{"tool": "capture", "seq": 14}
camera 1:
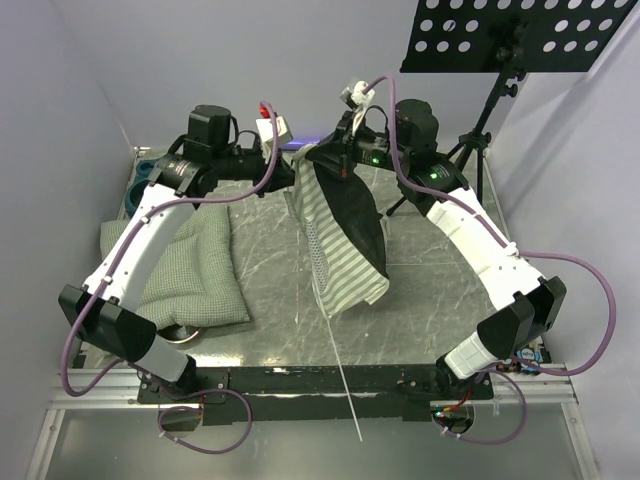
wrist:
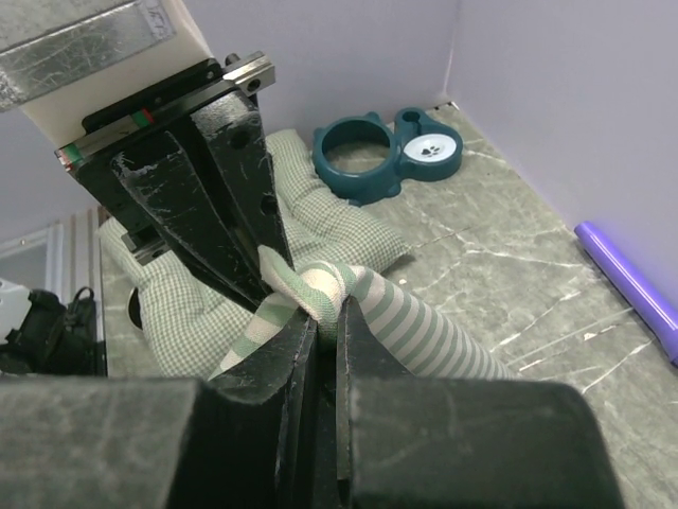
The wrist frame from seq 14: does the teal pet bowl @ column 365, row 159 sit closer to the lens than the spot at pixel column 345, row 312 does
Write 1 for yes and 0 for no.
0
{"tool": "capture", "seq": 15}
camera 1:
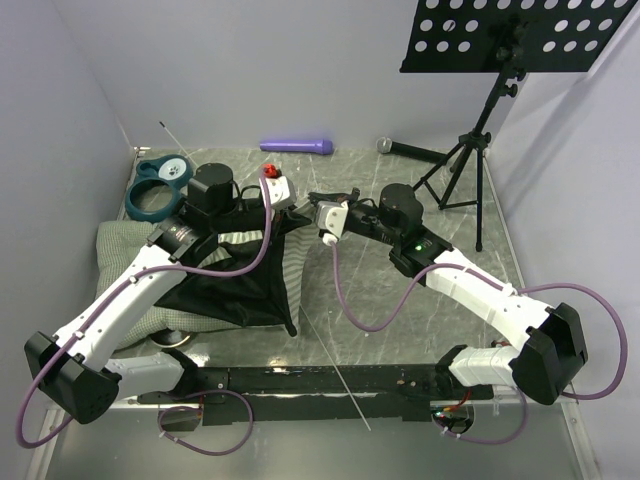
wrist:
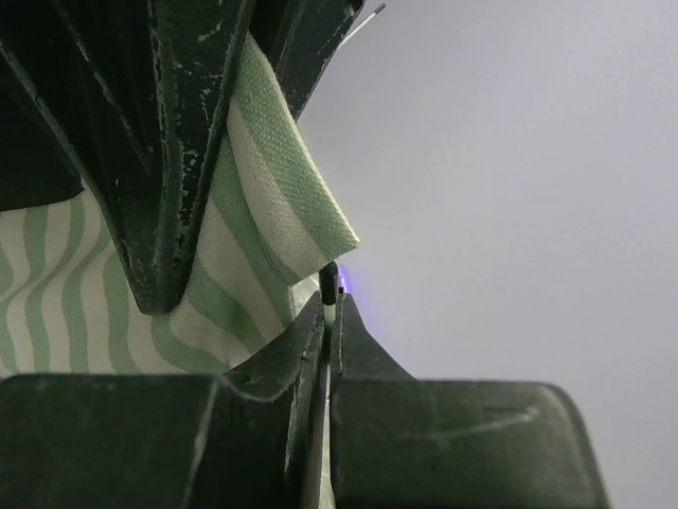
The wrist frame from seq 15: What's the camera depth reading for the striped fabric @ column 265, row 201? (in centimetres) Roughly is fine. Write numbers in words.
seven centimetres
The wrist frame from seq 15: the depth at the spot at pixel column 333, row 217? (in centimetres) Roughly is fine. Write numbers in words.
seven centimetres
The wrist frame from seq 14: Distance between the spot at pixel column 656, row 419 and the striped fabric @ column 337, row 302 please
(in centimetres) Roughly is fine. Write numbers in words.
fifty-three centimetres
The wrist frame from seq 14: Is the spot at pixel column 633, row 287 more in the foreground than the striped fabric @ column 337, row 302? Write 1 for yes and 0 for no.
0
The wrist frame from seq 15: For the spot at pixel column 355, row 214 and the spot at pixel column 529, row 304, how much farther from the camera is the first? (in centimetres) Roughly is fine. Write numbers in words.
eighteen centimetres
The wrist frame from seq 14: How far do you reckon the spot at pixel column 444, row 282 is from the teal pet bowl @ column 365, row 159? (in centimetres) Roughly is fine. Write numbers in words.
twenty-eight centimetres
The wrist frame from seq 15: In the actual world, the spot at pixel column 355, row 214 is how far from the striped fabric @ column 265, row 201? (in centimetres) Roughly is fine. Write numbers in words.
sixty-four centimetres
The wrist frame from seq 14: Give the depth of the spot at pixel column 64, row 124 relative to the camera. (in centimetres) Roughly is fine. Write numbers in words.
thirteen centimetres
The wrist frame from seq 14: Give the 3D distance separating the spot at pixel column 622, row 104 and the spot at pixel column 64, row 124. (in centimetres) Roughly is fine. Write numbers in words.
fifty-seven centimetres
